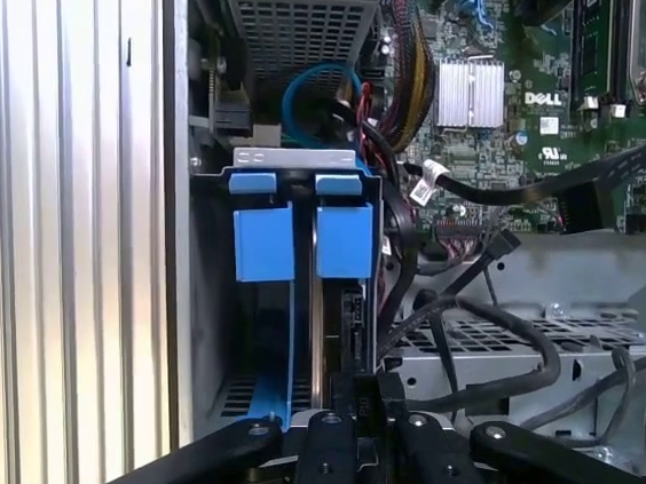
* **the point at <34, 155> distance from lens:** 30.5 cm
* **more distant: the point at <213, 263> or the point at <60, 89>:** The point at <60, 89>
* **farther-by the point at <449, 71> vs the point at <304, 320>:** 9.9 cm
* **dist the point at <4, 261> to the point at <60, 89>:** 12.2 cm
